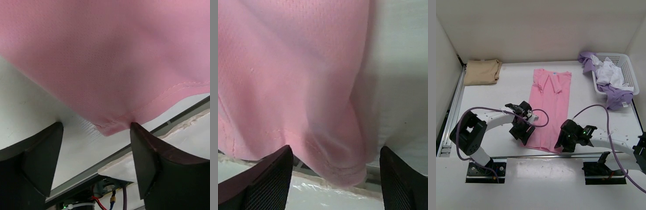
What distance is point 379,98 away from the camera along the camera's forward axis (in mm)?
121

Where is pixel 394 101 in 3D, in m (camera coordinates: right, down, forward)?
(0.032, -0.001, 0.118)

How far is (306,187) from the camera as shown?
21.0 centimetres

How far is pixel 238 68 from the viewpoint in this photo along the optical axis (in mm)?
145

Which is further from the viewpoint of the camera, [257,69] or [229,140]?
[229,140]

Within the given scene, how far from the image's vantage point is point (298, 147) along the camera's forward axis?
6.37 inches

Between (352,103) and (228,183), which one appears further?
(352,103)

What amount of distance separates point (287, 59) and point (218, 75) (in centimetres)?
4.1

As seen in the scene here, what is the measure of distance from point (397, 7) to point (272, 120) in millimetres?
100

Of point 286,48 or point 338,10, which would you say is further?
point 286,48

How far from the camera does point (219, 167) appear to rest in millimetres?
271

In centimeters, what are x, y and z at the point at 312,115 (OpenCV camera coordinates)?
(-0.5, 0.6, 13.6)

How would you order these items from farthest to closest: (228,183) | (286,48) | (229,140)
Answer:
(229,140)
(286,48)
(228,183)

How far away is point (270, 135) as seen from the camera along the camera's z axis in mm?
170

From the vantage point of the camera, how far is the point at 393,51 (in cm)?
10.2

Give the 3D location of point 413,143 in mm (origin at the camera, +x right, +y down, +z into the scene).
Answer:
(45, 19, 128)

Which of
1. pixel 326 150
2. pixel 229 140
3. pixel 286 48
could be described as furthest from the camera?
pixel 229 140

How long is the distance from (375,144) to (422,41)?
6.7 centimetres

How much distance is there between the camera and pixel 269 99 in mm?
153

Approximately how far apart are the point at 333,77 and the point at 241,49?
5.2cm

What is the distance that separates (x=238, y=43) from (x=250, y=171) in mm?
65

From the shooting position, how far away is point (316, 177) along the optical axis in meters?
0.200

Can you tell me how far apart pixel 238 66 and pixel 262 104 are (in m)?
0.025
